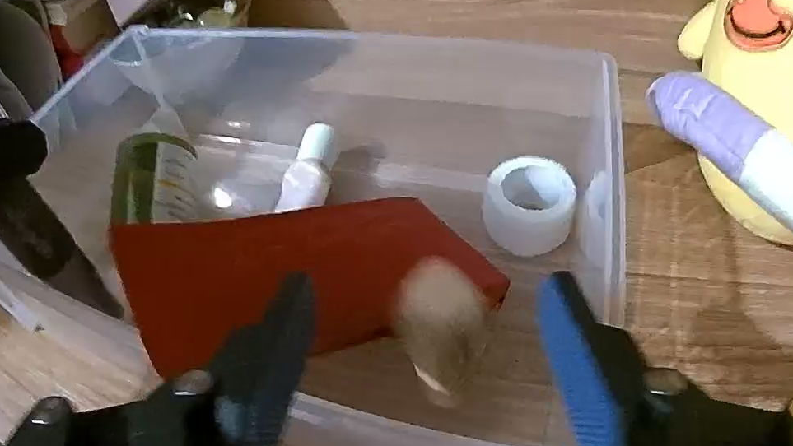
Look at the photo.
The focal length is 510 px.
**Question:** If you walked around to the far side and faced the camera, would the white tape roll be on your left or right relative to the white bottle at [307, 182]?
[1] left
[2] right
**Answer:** 1

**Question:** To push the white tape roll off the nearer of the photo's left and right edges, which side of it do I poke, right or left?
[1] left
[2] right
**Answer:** 1

